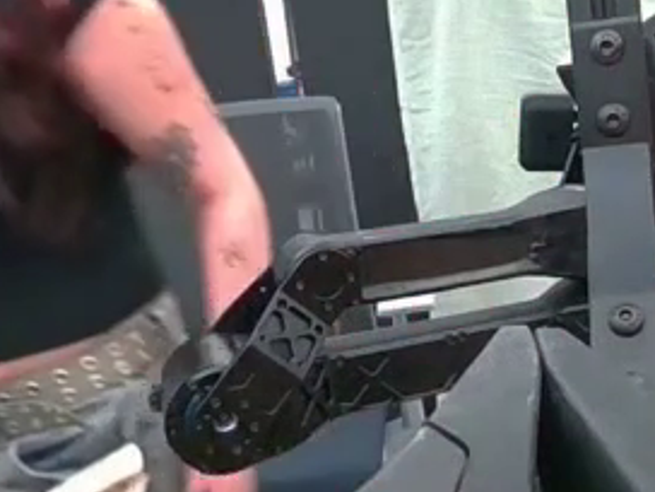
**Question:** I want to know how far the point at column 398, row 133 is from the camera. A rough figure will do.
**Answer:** 234 cm

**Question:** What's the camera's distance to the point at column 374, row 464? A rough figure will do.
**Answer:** 145 cm

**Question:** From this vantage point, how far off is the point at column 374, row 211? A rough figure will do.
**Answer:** 243 cm

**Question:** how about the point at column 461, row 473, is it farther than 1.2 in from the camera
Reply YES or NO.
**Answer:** YES

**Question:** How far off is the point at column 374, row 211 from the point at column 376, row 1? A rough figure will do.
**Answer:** 63 cm

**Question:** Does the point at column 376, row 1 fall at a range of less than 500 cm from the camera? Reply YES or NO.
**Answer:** YES

